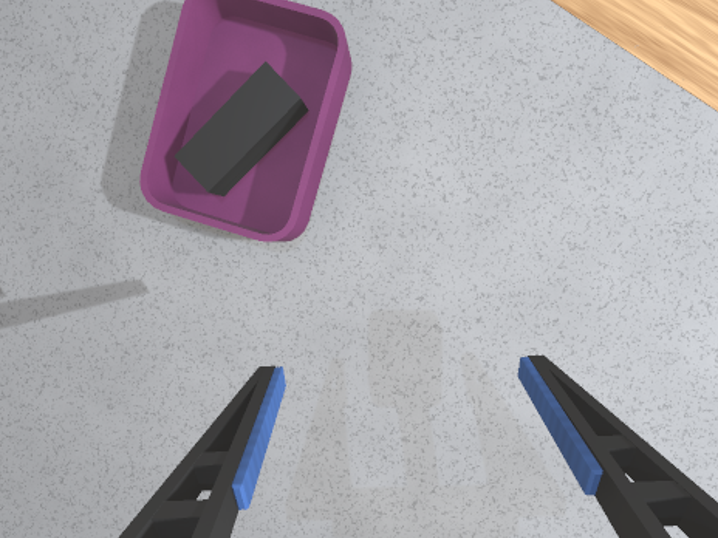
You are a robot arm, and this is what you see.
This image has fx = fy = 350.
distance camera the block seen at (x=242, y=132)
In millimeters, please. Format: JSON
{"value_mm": 186}
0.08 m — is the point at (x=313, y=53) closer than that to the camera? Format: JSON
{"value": false}
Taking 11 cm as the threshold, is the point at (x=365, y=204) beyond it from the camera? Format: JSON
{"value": true}
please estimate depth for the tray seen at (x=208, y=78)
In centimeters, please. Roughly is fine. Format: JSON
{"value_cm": 20}
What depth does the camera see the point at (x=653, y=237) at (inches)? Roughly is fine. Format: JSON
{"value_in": 7}
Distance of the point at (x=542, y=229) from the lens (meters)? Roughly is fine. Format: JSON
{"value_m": 0.19}
